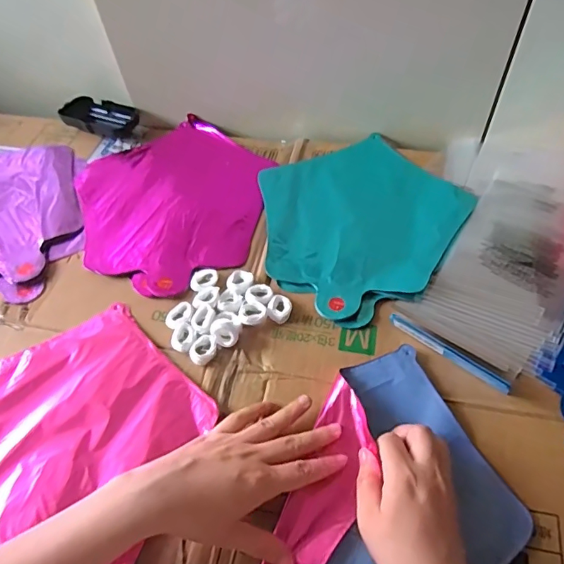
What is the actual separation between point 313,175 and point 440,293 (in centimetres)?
21.7

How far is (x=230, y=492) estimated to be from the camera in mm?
338

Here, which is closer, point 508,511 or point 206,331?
point 508,511

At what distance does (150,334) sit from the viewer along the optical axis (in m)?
0.467

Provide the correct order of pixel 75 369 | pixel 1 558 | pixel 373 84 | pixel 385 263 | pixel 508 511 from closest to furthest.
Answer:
pixel 1 558 < pixel 508 511 < pixel 75 369 < pixel 385 263 < pixel 373 84

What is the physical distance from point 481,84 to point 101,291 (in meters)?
0.485

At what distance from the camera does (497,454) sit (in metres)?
0.397

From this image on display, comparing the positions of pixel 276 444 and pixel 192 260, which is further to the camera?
pixel 192 260

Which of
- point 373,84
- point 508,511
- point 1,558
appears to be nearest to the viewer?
point 1,558

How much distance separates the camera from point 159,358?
0.450m

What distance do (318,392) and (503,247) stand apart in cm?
25.2

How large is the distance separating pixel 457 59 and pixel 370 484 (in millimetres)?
460

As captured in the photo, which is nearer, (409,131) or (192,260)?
(192,260)

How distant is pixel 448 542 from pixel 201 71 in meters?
0.577

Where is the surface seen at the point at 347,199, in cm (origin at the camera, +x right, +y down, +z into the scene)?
(7.6, -9.6, 56.1)

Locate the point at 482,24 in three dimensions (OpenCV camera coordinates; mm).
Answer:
(212, -272, 511)

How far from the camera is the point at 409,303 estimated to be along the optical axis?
0.468 metres

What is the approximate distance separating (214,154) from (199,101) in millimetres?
80

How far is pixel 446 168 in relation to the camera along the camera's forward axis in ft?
2.015

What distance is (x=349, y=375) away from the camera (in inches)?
16.96

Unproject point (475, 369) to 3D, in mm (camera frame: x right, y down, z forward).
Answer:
(167, 75, 417)

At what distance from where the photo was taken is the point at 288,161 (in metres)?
0.614

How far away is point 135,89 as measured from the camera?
64.4cm
